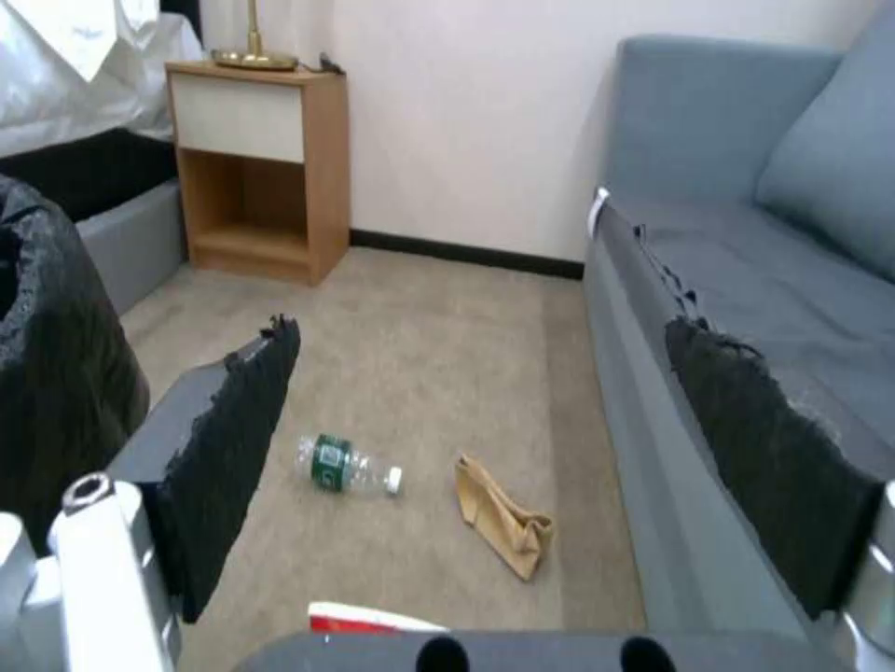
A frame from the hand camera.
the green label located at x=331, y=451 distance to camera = 744mm
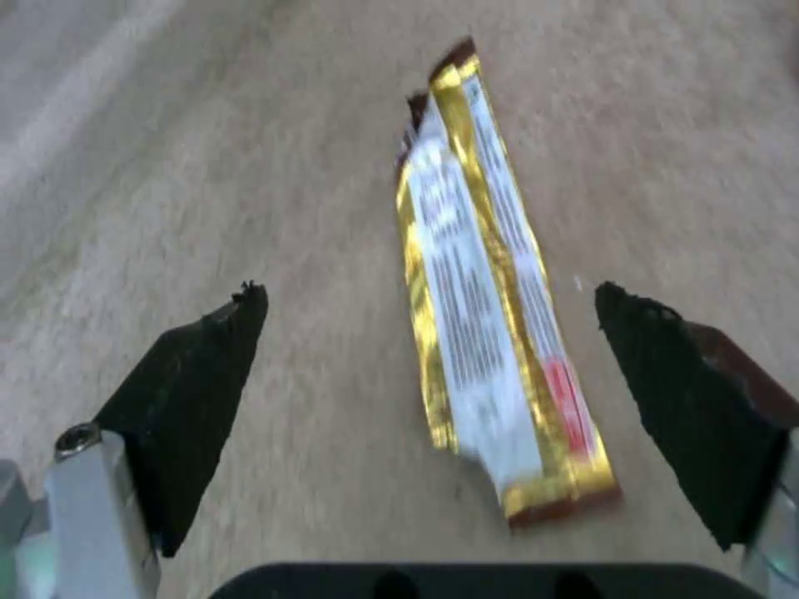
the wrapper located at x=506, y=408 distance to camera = 176mm
